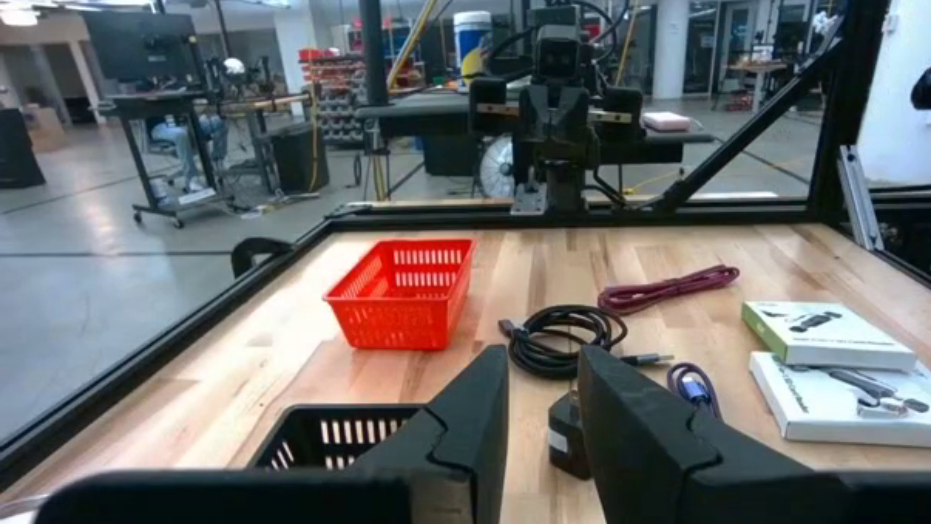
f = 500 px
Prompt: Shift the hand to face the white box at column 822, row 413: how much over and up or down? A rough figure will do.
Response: 174 millimeters to the right / 113 millimeters down

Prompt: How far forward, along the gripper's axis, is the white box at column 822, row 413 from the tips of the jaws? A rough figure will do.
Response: 144 millimeters

